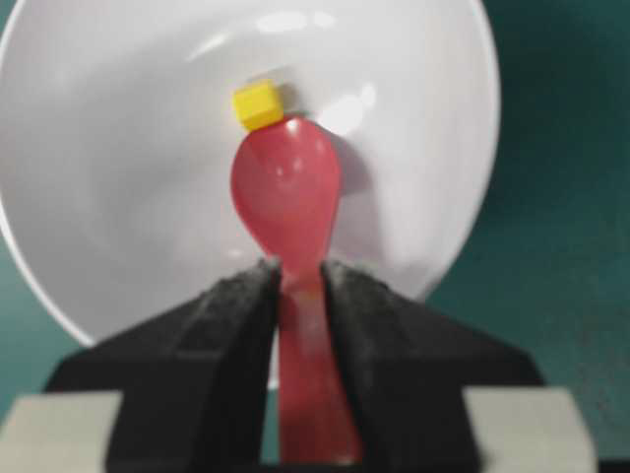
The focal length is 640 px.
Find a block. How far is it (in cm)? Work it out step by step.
Pixel: (258, 104)
Edges: (236, 113), (280, 97)
Span in pixels = √((280 − 236)² + (113 − 97)²) = 47 px
True span ≈ 1.6 cm
Depth = focal length × true span / span in pixels = 640 × 1.6 / 47 = 21.8 cm
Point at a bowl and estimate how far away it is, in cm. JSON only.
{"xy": [119, 149], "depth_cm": 22.5}
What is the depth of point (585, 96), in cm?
21.9
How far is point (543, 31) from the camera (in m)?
0.221
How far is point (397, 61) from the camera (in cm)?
20.3
